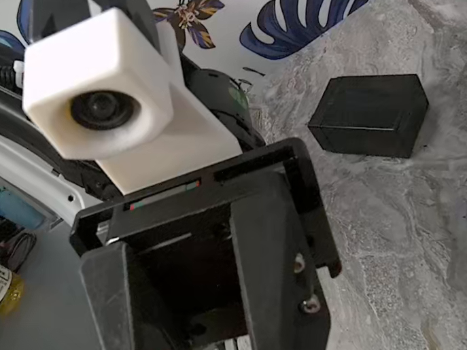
How wide is the small black box near column 367, row 117, so I know how far to open the claw (centimetres)? Approx. 11.2 centimeters
Camera distance of the small black box near column 367, row 117 (centimetres)? Approx. 47.8 centimeters
